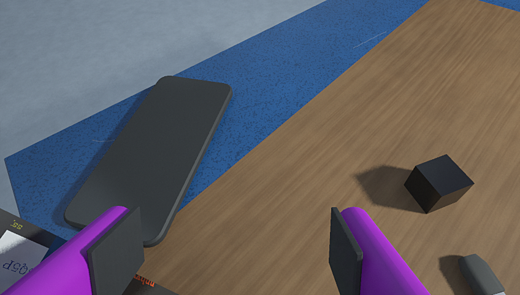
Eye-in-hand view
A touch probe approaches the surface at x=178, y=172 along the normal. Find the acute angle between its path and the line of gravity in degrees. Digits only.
0
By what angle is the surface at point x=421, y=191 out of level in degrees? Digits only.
90
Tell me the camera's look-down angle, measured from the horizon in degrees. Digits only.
52
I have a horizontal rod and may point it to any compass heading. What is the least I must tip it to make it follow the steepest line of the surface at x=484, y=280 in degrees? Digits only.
1
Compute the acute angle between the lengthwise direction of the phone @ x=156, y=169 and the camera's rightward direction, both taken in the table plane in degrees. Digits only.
74
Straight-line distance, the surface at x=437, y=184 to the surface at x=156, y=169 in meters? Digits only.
0.19
